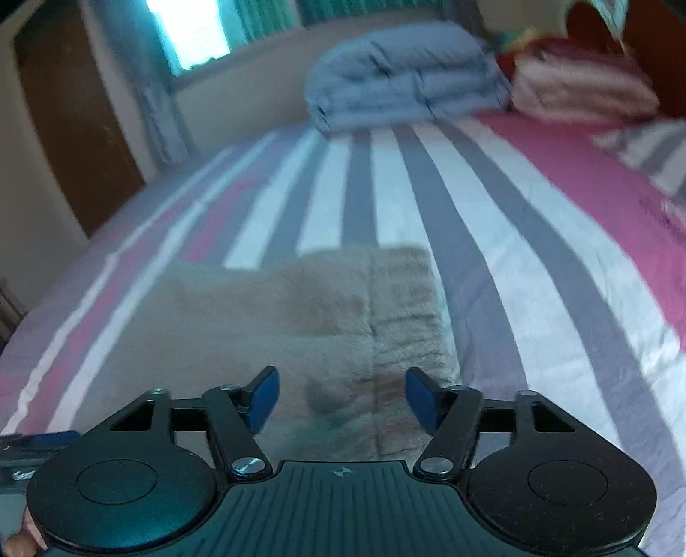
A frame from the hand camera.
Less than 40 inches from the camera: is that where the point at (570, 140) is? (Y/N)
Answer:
Y
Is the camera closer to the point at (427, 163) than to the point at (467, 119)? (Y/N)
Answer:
Y
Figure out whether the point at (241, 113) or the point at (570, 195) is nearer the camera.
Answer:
the point at (570, 195)
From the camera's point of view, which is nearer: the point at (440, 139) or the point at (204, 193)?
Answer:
the point at (440, 139)
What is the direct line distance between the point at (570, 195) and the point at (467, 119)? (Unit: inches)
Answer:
18.0 inches
